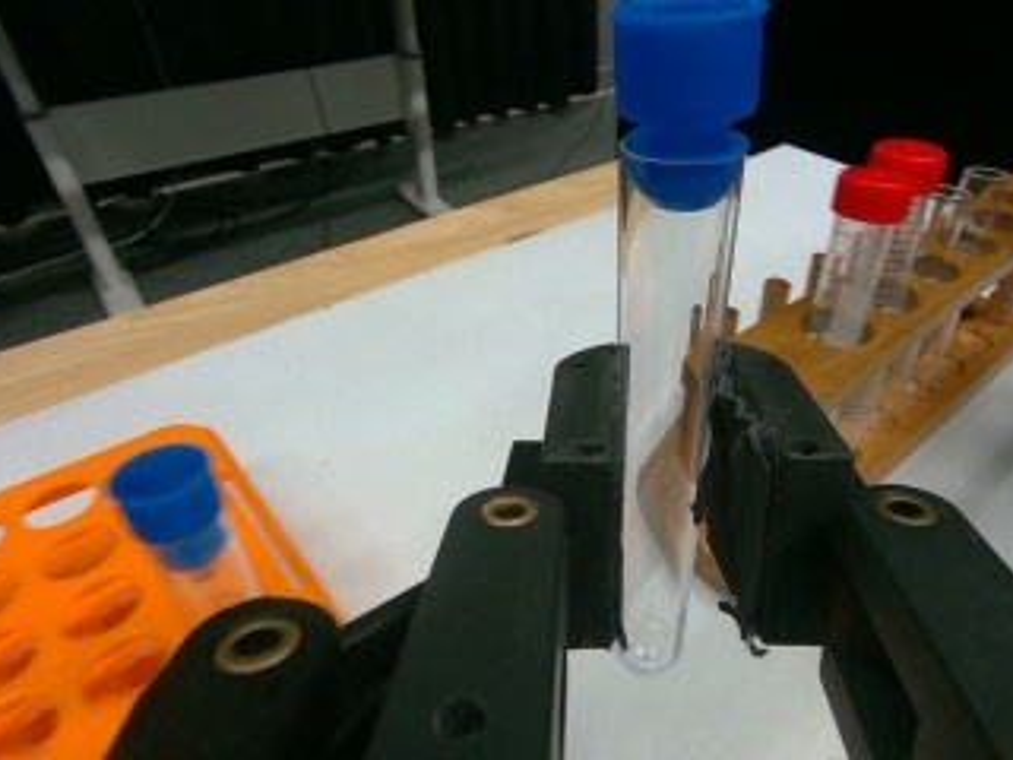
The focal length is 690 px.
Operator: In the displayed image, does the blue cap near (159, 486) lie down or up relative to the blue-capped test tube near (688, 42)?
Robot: Down
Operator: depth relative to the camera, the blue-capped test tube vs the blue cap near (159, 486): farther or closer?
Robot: Closer
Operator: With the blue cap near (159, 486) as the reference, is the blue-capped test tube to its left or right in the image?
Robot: Right
